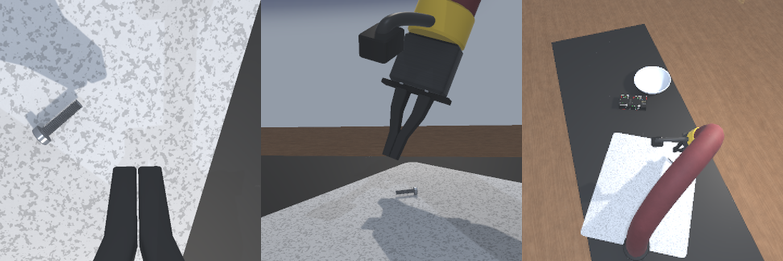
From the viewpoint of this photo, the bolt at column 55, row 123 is 162 mm away.
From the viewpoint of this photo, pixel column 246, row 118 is 198 mm away.
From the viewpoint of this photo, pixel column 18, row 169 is 172 mm away.
